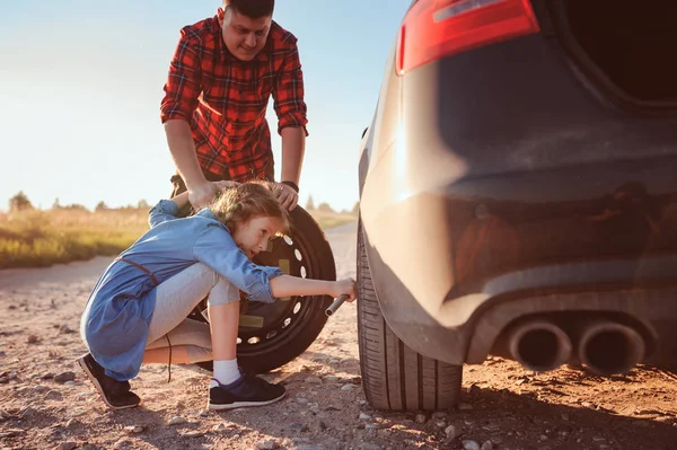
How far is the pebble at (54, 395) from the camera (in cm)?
246.2
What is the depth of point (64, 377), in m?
2.723
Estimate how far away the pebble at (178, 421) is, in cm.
214.9
